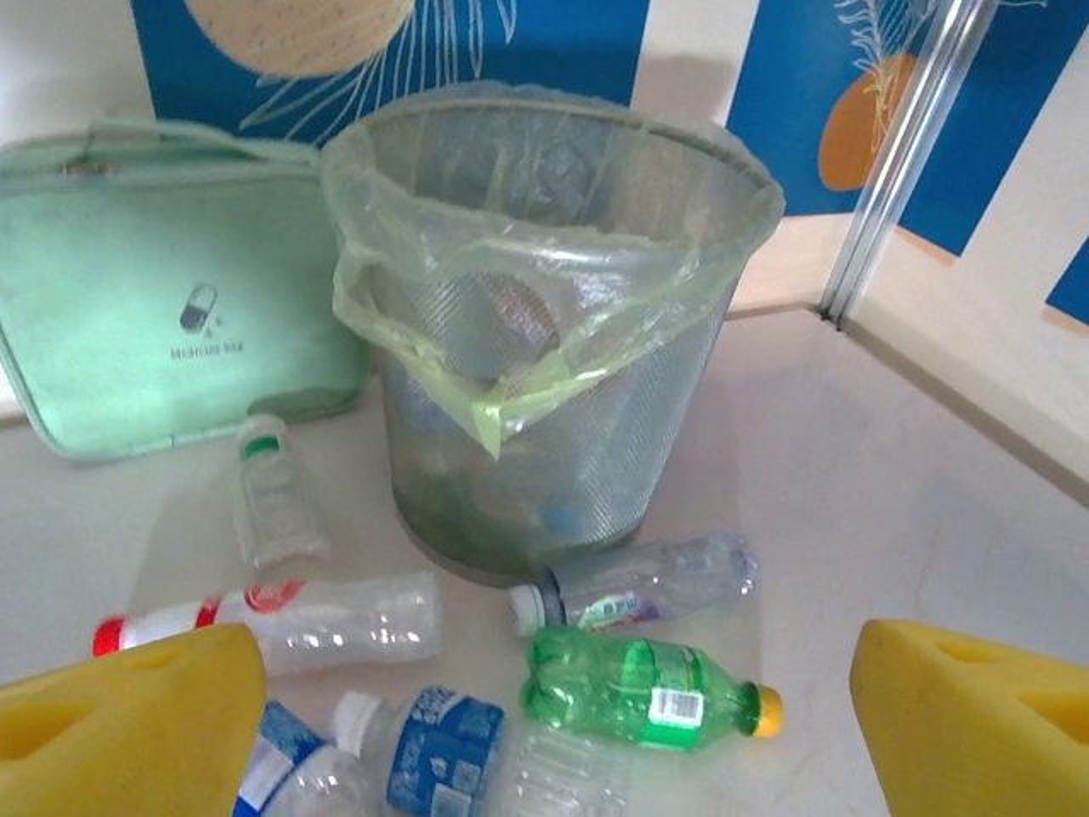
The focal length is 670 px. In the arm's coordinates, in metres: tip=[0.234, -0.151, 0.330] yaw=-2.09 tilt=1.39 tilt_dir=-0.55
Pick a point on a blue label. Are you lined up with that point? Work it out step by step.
Blue label: pixel (448, 744)
Spot straight below the gripper: below the image
Offset right in the image ≈ -0.018 m
Offset up in the image ≈ 0.115 m
Image right, in the arm's axes = (cos(yaw), sin(yaw)) = (cos(-2.09), sin(-2.09)) = (-0.496, -0.868)
Image up, in the arm's axes = (-sin(yaw), cos(yaw)) = (0.868, -0.496)
Move = offset right * image right + offset up * image up = -0.018 * (-0.496, -0.868) + 0.115 * (0.868, -0.496) = (0.109, -0.041) m
New position = tip + move = (0.234, -0.151) + (0.109, -0.041) = (0.343, -0.192) m
Distance to move = sqrt(0.109^2 + (-0.041)^2) = 0.116 m
Lined up (within 0.02 m)? 0.116 >= 0.02, so no
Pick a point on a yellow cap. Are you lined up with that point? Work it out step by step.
Yellow cap: pixel (769, 724)
Spot straight below the gripper: below the image
Offset right in the image ≈ 0.174 m
Offset up in the image ≈ 0.158 m
Image right, in the arm's axes = (cos(yaw), sin(yaw)) = (cos(-2.09), sin(-2.09)) = (-0.496, -0.868)
Image up, in the arm's axes = (-sin(yaw), cos(yaw)) = (0.868, -0.496)
Move = offset right * image right + offset up * image up = 0.174 * (-0.496, -0.868) + 0.158 * (0.868, -0.496) = (0.051, -0.229) m
New position = tip + move = (0.234, -0.151) + (0.051, -0.229) = (0.285, -0.380) m
Distance to move = sqrt(0.051^2 + (-0.229)^2) = 0.235 m
Lined up (within 0.02 m)? 0.235 >= 0.02, so no
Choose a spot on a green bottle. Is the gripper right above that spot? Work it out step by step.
Green bottle: pixel (637, 690)
Spot straight below the gripper: below the image
Offset right in the image ≈ 0.085 m
Offset up in the image ≈ 0.158 m
Image right, in the arm's axes = (cos(yaw), sin(yaw)) = (cos(-2.09), sin(-2.09)) = (-0.496, -0.868)
Image up, in the arm's axes = (-sin(yaw), cos(yaw)) = (0.868, -0.496)
Move = offset right * image right + offset up * image up = 0.085 * (-0.496, -0.868) + 0.158 * (0.868, -0.496) = (0.095, -0.152) m
New position = tip + move = (0.234, -0.151) + (0.095, -0.152) = (0.329, -0.303) m
Distance to move = sqrt(0.095^2 + (-0.152)^2) = 0.179 m
Lined up (within 0.02 m)? 0.179 >= 0.02, so no
